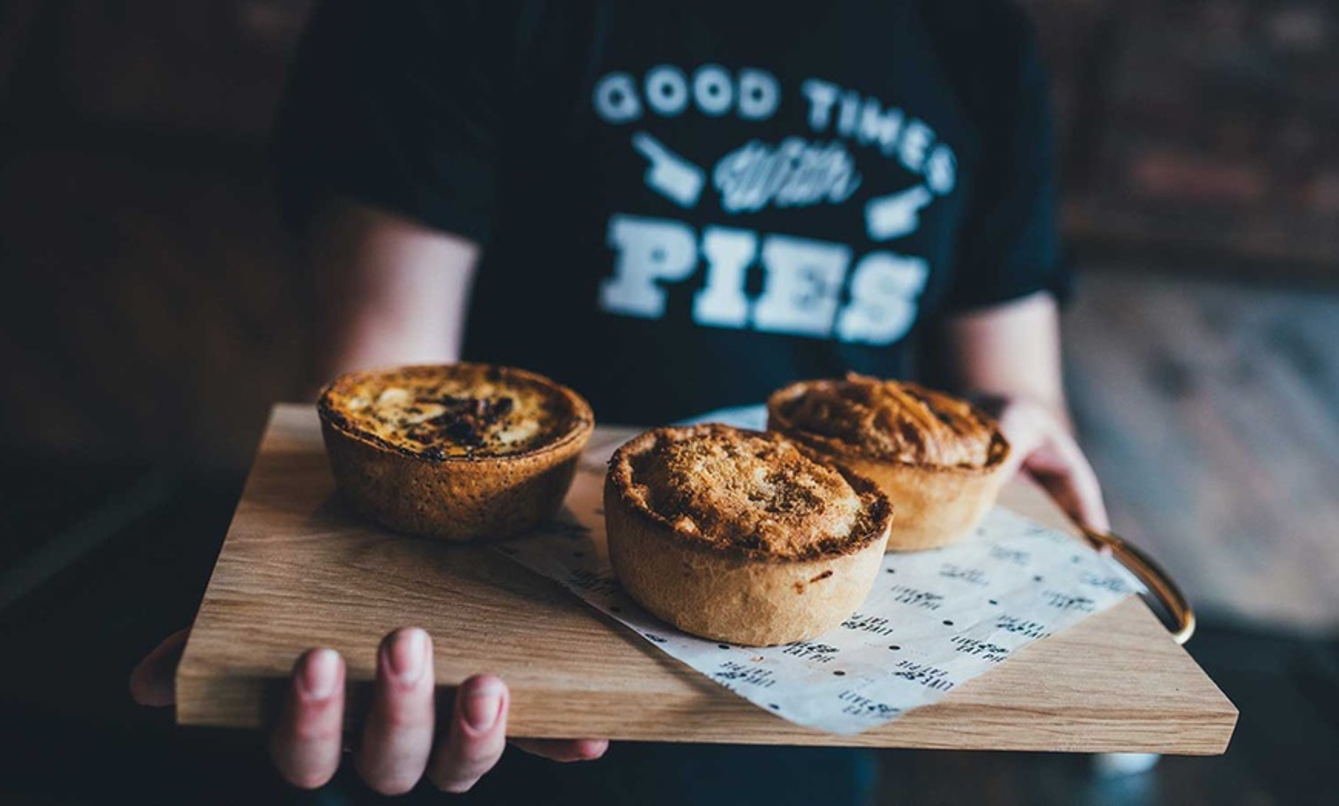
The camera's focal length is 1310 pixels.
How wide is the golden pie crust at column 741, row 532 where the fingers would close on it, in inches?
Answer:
3.7 in
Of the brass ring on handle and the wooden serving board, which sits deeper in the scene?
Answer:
The brass ring on handle
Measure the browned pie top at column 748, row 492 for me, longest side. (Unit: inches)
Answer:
3.8 in
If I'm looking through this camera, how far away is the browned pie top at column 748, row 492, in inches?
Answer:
18.0 in
